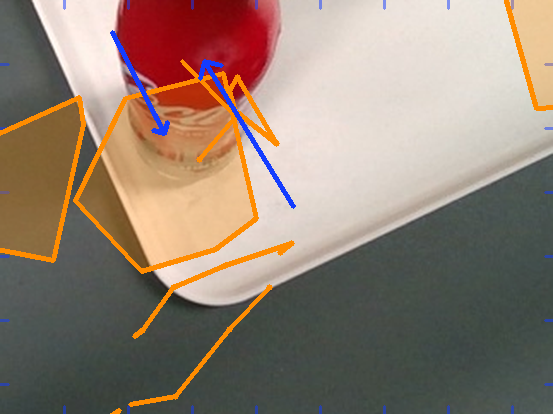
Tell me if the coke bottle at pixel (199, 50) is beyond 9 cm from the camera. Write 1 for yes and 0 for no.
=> 1
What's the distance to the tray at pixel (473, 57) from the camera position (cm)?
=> 33.9
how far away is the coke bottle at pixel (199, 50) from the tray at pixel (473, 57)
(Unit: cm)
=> 19.6
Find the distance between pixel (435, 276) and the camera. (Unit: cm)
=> 32.3
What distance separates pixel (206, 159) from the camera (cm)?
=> 27.8
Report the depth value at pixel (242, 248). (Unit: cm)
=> 30.7
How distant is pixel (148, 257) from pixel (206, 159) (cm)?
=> 5.5
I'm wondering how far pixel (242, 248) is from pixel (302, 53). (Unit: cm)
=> 9.9
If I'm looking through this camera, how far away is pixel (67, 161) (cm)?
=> 29.9
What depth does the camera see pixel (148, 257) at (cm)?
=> 29.6
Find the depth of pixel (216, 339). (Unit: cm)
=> 30.2
